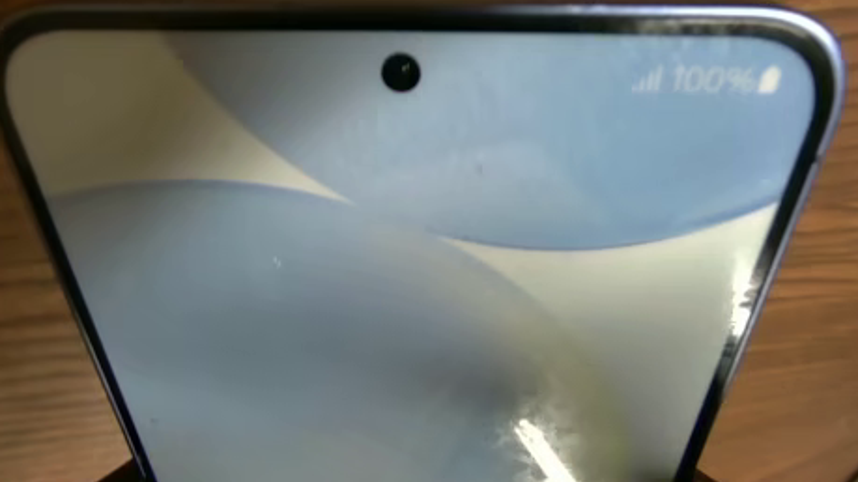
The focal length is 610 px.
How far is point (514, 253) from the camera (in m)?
0.060
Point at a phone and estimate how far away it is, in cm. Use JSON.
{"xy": [415, 219], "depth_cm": 5.8}
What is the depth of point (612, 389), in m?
0.071
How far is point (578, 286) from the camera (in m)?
0.062
